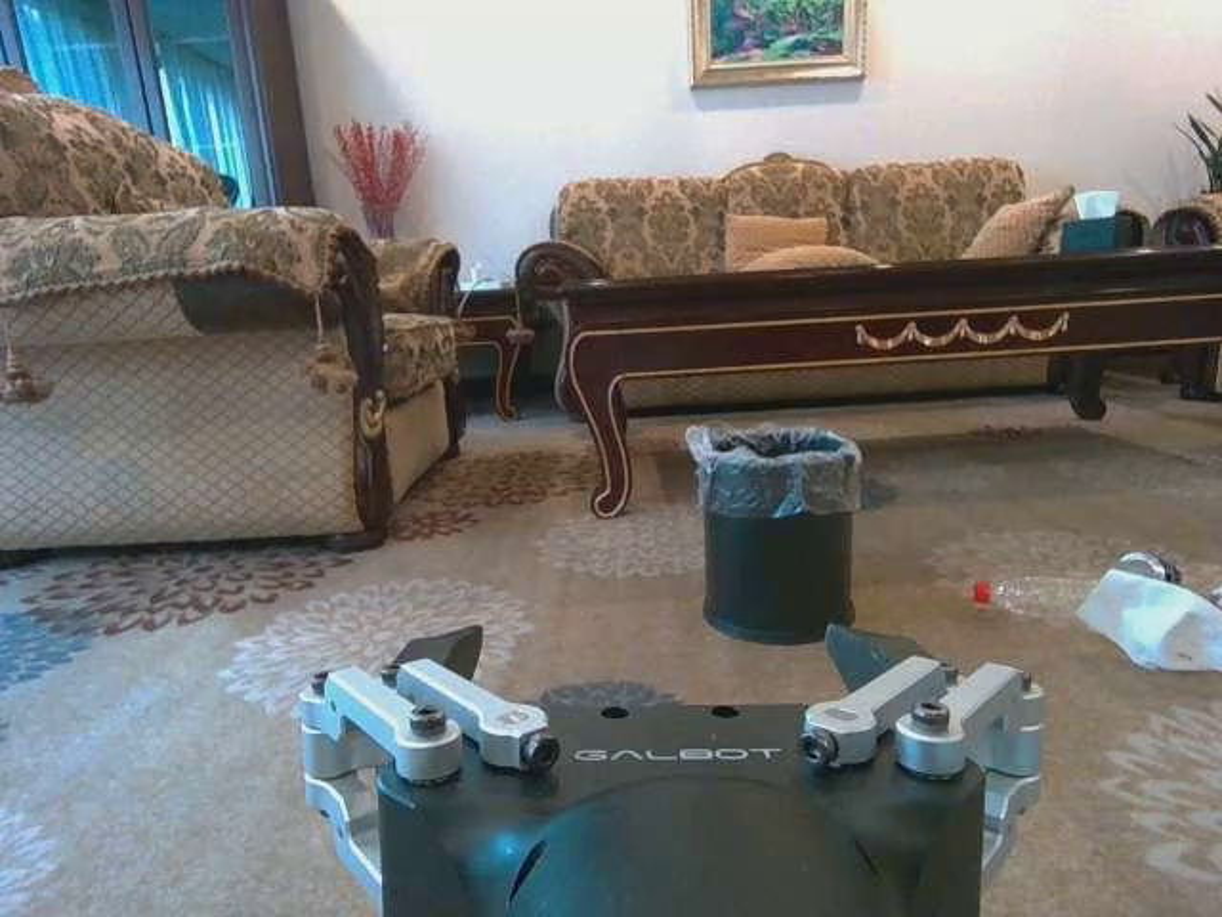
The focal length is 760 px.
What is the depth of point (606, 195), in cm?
327.0
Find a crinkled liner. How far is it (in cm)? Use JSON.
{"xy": [760, 472], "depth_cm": 100.6}
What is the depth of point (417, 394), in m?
1.929
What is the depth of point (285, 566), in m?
1.483
